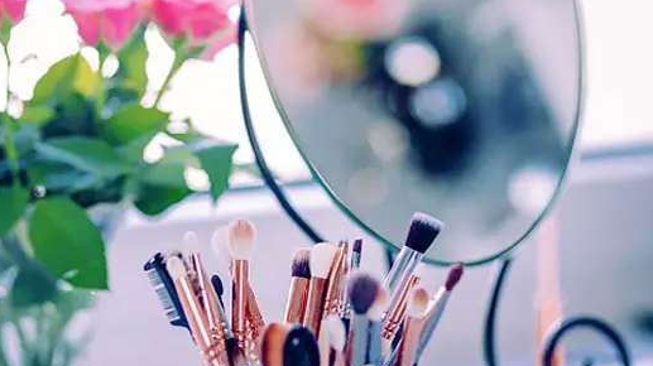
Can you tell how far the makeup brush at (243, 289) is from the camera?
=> approximately 938 millimeters
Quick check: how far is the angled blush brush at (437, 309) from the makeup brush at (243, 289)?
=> approximately 114 millimeters
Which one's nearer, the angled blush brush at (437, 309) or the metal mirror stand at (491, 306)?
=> the angled blush brush
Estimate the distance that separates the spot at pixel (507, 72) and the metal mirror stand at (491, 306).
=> approximately 163 millimeters
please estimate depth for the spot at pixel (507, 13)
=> approximately 1081 millimeters
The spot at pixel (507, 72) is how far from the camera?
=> approximately 1080 millimeters
